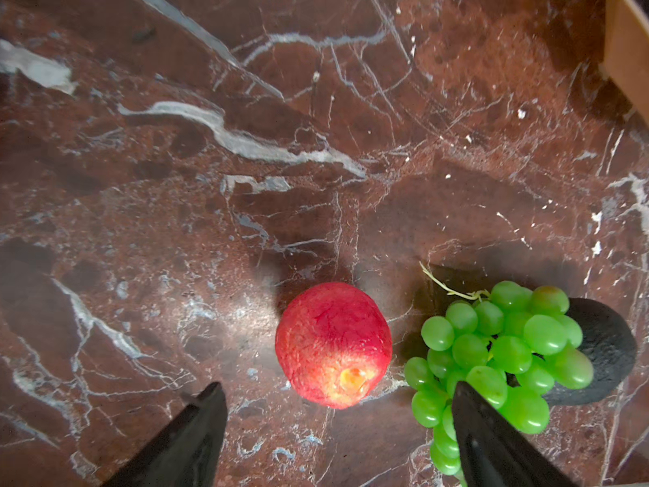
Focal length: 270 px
(1) The apple or the grapes: which is more compact in the real world?
Solution: The grapes.
(2) For the avocado, the stationary target, which direction must the grapes be moved horizontally in the image?
Solution: Right.
(3) The apple doesn't move. Which way, right or left, does the grapes need to travel in the image to reach it?
Solution: Left.
